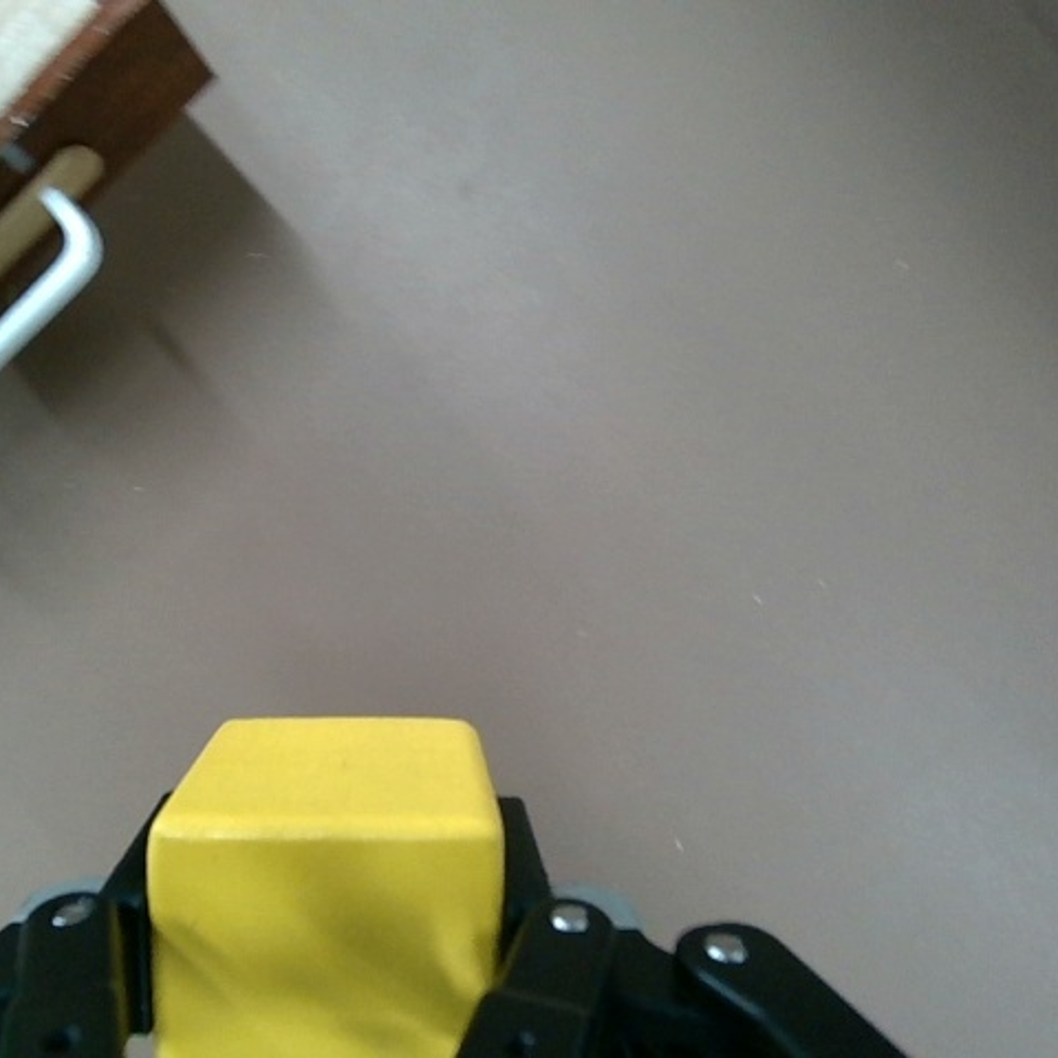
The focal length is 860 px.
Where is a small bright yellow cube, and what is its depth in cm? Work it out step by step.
Position in the image: (327, 849)
Edges: (148, 888), (501, 888)
Apparent size = 501 - 148 = 353 px
Actual size ~ 4.6 cm
Distance = focal length * actual size / apparent size = 860 * 4.6 / 353 = 11.2 cm
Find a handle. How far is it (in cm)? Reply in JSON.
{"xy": [62, 281], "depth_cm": 34.3}
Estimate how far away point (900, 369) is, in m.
0.445
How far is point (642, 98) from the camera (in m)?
0.452
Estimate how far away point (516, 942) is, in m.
0.110
